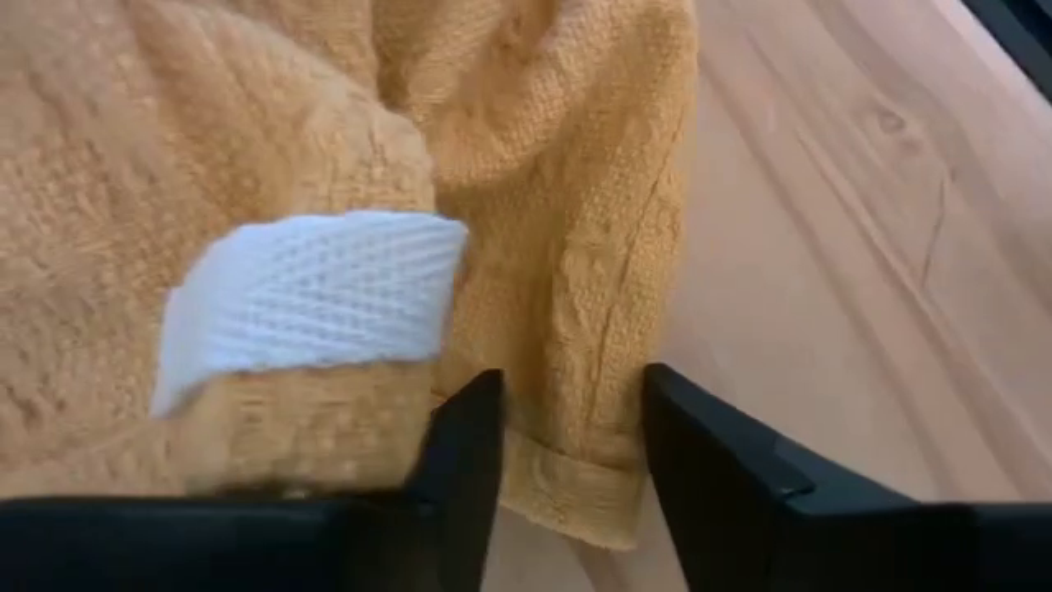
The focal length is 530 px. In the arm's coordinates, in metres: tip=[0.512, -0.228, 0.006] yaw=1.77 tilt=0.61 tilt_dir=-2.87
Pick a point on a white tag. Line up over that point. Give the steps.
White tag: pixel (304, 305)
Going straight down, the gripper lands at: (579, 393)
Error right in the picture ≈ -0.031 m
Error up in the picture ≈ 0.005 m
Picture right, in the arm's axes = (cos(yaw), sin(yaw)) = (cos(1.77), sin(1.77)) = (-0.198, 0.980)
Picture up, in the arm's axes = (-sin(yaw), cos(yaw)) = (-0.980, -0.198)
Move = error right · picture right + error up · picture up = -0.031 · (-0.198, 0.980) + 0.005 · (-0.980, -0.198) = (0.001, -0.031) m
New position = tip + move = (0.512, -0.228) + (0.001, -0.031) = (0.513, -0.259) m
Distance to move = √(0.001² + (-0.031)²) = 0.031 m
Lined up before the move (within 0.02 m)? 0.031 ≥ 0.02, so no
